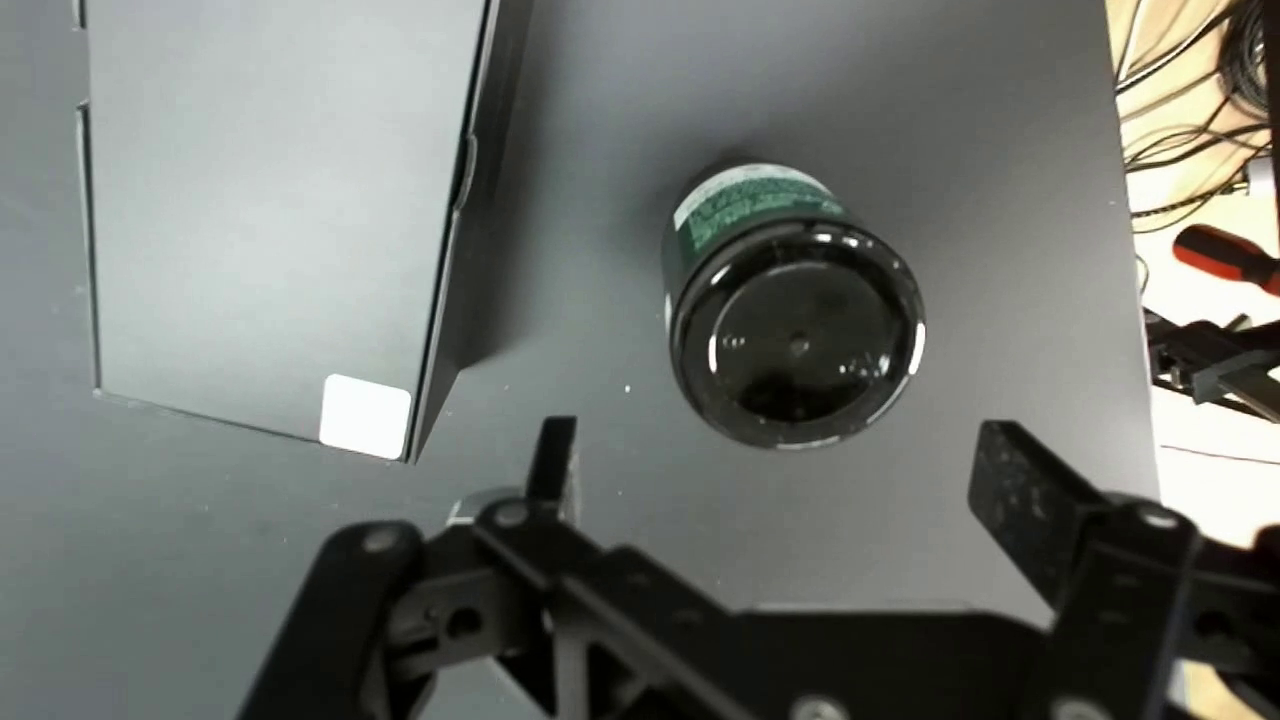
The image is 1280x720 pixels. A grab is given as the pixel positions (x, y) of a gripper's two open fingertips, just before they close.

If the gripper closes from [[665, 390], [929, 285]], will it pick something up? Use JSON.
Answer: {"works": true}

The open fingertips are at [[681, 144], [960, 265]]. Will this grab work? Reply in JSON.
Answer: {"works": false, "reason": "slips"}

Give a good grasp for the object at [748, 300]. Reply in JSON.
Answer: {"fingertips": [[644, 367], [926, 239]]}

